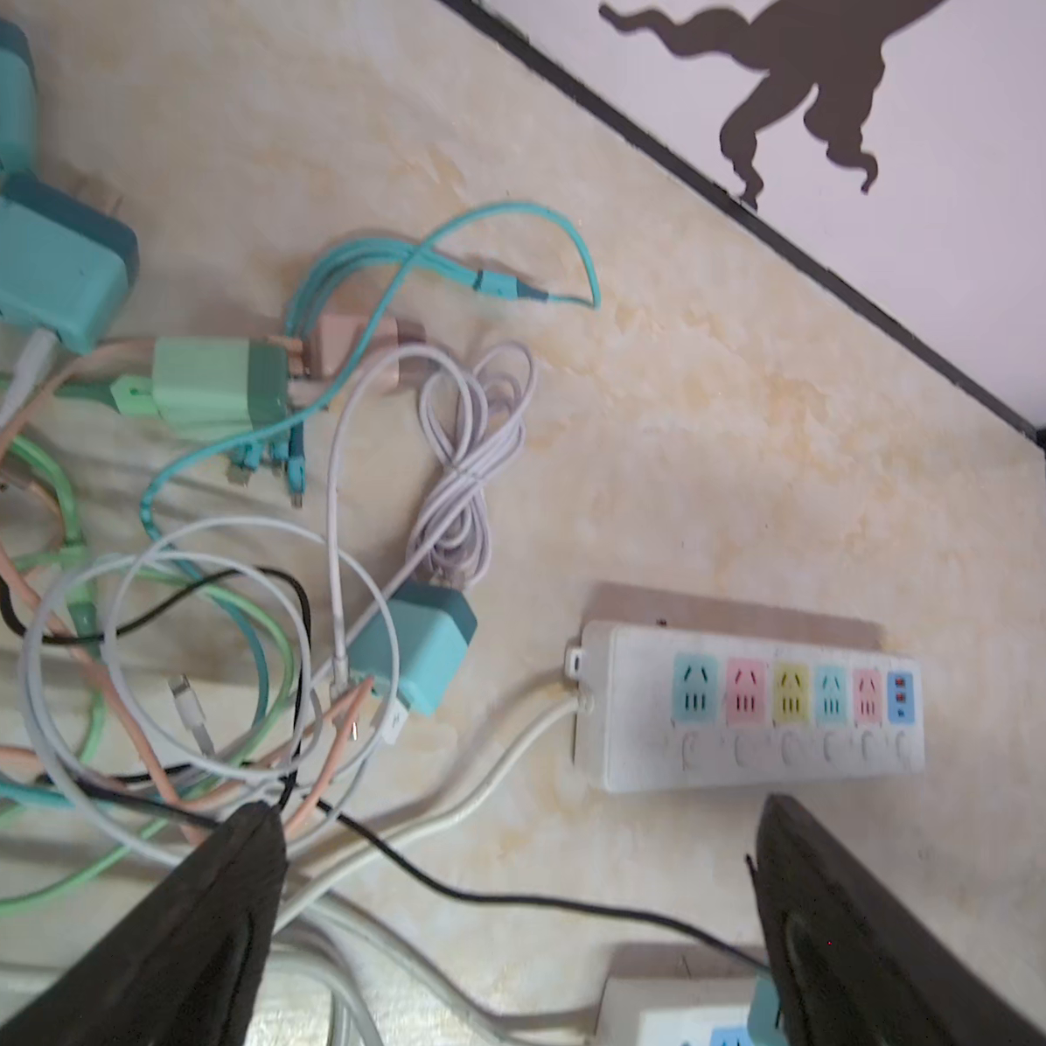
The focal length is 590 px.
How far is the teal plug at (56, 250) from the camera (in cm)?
20.1
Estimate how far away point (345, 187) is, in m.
0.29
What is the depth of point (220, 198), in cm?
26.4
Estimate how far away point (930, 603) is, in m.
0.52
